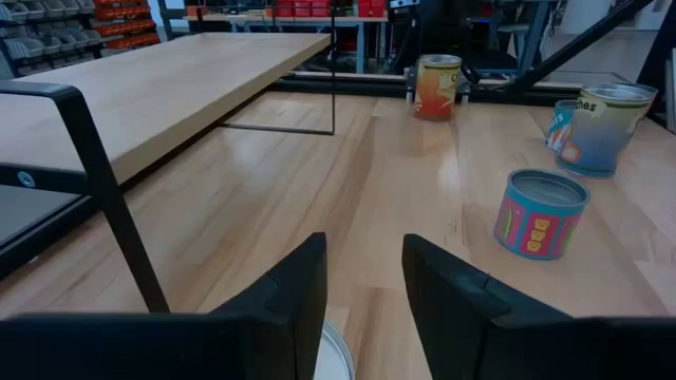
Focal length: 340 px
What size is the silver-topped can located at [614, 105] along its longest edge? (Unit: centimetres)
11 centimeters
